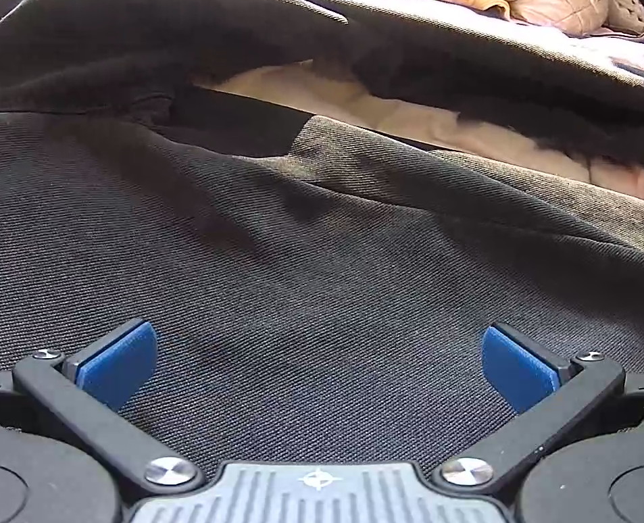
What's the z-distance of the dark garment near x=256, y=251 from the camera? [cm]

18.7 cm.

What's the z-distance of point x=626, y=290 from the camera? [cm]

20.4 cm.

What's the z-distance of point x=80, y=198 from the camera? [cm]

17.4 cm.

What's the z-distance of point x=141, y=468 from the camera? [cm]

6.6 cm.

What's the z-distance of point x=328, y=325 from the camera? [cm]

17.5 cm.

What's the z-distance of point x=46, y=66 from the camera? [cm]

20.6 cm.

